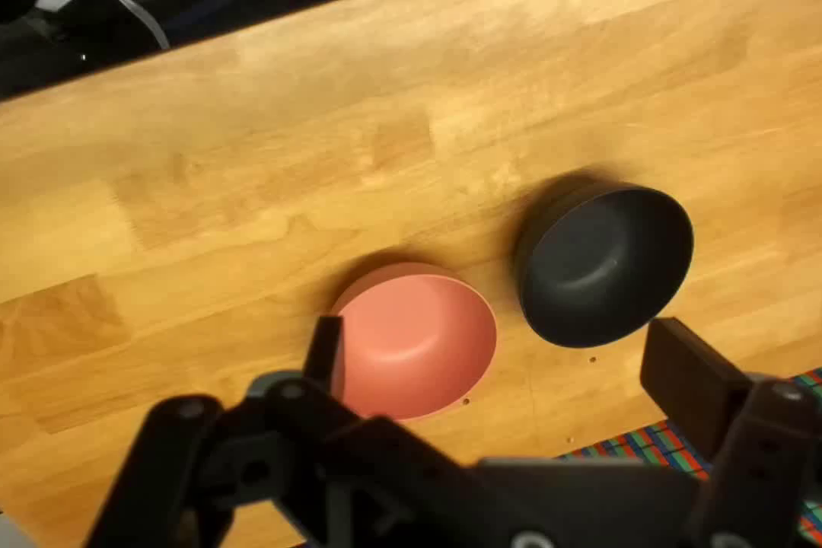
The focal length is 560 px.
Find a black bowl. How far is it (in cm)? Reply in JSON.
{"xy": [604, 248], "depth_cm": 57.9}
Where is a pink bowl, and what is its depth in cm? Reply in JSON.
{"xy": [418, 320], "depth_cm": 58.3}
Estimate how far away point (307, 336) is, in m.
0.571
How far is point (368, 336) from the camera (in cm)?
58.0
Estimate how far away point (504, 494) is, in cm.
7.8
